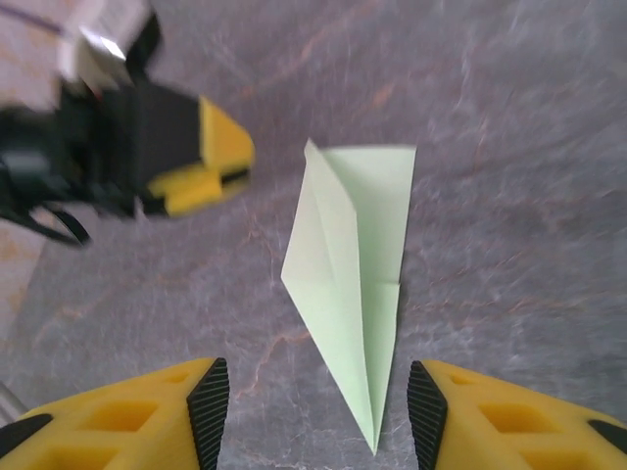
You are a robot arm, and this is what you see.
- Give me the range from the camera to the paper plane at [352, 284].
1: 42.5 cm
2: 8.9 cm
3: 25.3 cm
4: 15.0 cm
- 3
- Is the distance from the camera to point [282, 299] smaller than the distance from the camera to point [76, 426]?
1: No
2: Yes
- 1
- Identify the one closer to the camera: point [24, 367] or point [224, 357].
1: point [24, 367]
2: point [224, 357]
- 2
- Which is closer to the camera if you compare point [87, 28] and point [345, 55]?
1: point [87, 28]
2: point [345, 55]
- 1
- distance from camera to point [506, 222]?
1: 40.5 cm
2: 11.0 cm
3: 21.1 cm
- 3
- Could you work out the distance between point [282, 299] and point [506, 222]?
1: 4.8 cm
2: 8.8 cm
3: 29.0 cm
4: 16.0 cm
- 4
